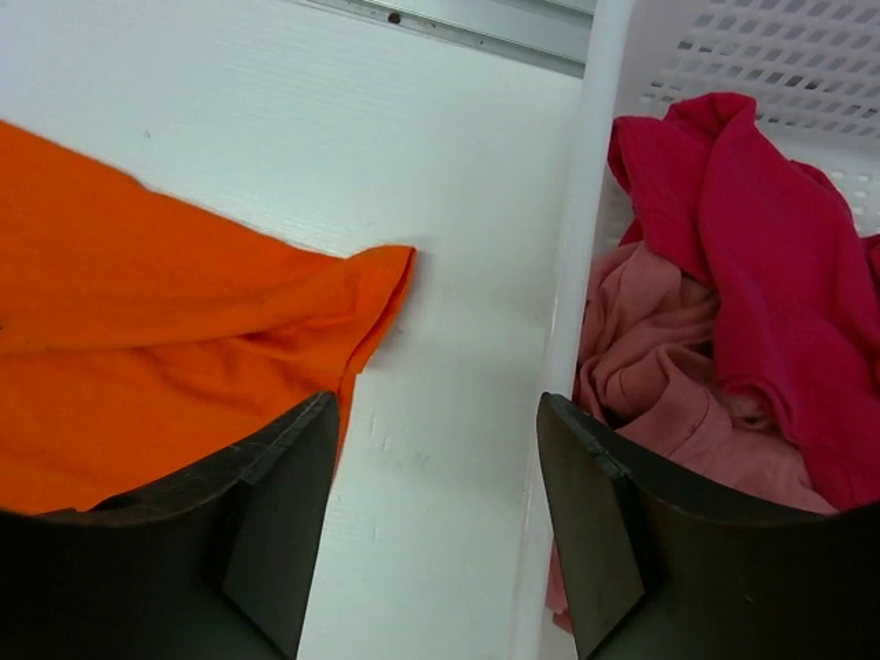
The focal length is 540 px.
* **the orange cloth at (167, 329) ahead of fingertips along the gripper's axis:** 12 centimeters
